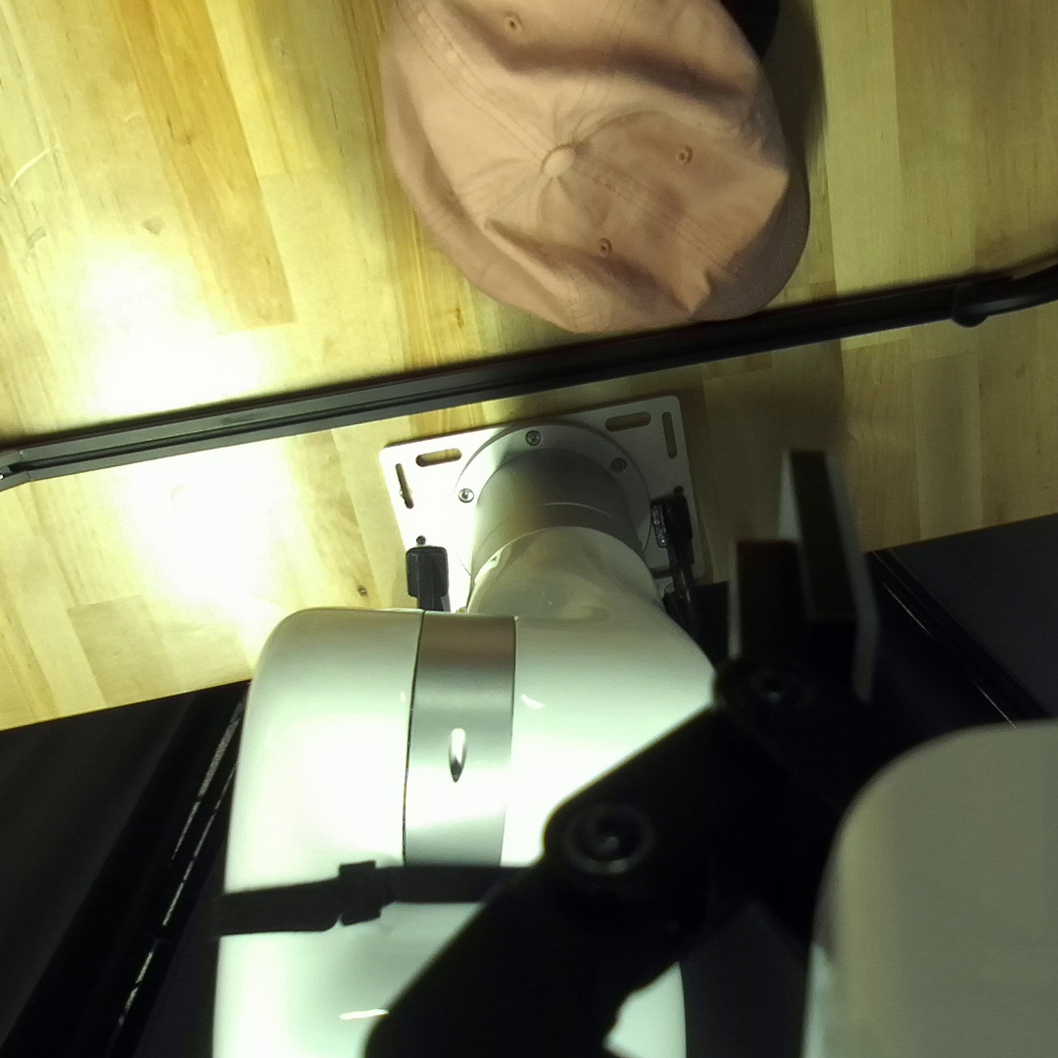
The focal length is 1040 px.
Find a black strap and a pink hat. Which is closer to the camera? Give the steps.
Black strap: pixel (288, 909), depth ≈ 33.8 cm
Pink hat: pixel (582, 130), depth ≈ 44.3 cm
Comparison: 33.8 < 44.3
Closer to the camera: black strap
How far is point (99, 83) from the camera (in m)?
0.55
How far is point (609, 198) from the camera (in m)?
0.50
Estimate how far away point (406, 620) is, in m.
0.38
